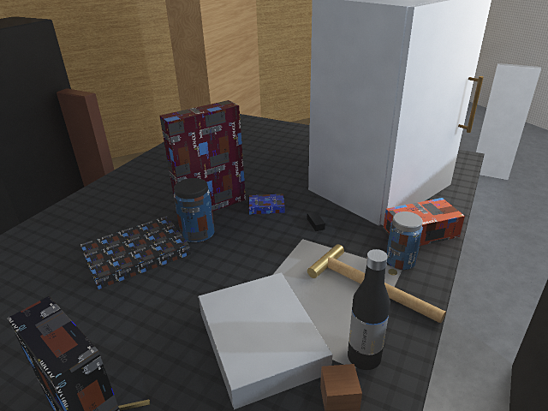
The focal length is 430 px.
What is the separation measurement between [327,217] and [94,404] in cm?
74.1

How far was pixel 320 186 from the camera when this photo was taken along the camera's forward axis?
124.4 centimetres

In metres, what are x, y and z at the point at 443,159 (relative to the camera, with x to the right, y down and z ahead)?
(0.467, -0.127, 1.191)

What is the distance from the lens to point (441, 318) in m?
0.83

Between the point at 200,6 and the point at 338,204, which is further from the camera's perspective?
the point at 200,6

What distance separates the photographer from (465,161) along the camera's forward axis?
4.677ft

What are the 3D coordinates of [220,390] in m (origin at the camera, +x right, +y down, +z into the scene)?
(-0.090, 0.312, 0.729)

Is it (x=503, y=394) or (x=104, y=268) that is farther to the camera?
(x=503, y=394)

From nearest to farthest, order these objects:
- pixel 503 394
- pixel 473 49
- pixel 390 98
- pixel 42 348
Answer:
pixel 42 348, pixel 390 98, pixel 473 49, pixel 503 394

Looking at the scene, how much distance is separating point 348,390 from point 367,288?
0.16 m

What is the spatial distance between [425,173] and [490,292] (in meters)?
1.41

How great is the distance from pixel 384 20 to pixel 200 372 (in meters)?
0.78

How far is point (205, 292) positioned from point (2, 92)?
1206 mm

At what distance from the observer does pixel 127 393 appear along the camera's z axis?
2.387 feet

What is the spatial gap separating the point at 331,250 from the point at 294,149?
24.50 inches

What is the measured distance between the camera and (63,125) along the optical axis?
1.82 m

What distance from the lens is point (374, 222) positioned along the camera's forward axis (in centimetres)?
113.2

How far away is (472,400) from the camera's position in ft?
5.66

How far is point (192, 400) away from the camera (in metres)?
0.71

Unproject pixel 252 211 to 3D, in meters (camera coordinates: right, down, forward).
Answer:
(-0.060, 0.018, 1.181)

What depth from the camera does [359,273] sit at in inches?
36.64

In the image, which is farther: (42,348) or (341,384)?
(341,384)

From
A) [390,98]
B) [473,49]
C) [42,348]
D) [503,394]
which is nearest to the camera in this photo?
[42,348]
